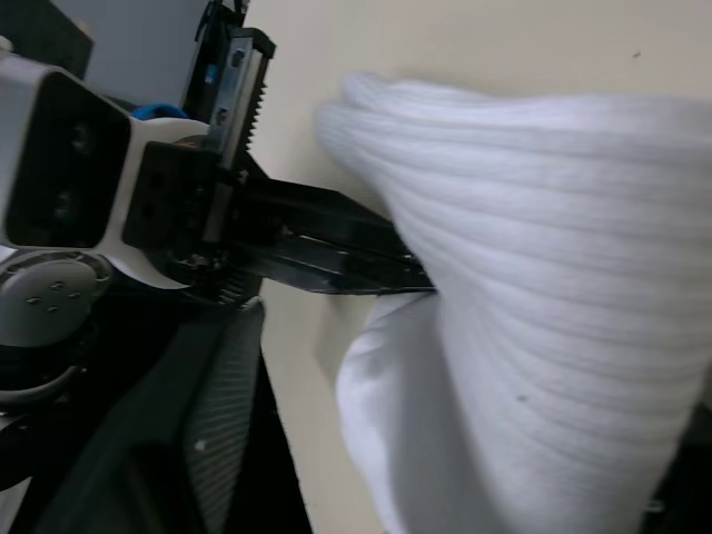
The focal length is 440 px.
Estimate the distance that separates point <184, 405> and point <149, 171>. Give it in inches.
It comes to 3.8 inches.

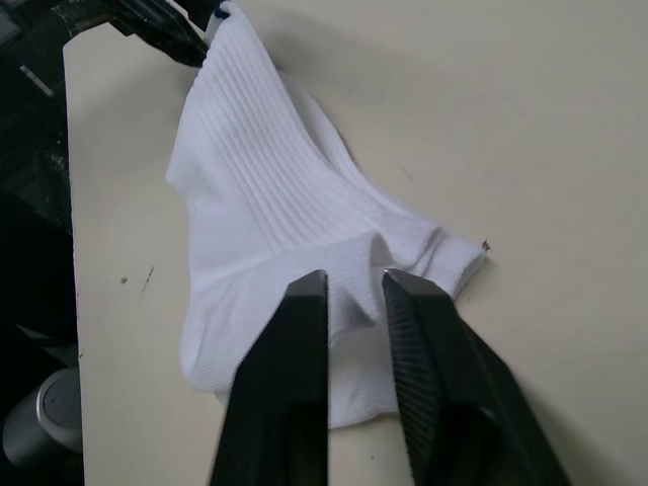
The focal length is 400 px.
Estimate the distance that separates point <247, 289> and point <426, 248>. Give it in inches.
It comes to 2.5 inches.

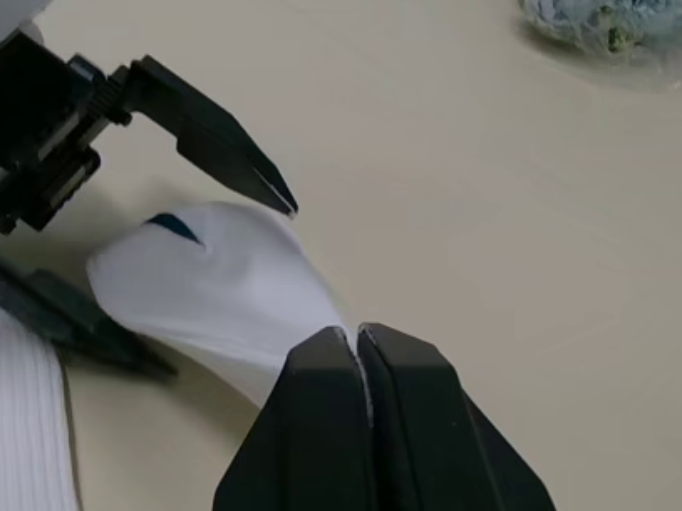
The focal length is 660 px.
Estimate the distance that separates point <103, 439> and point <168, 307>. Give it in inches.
It comes to 1.7 inches.

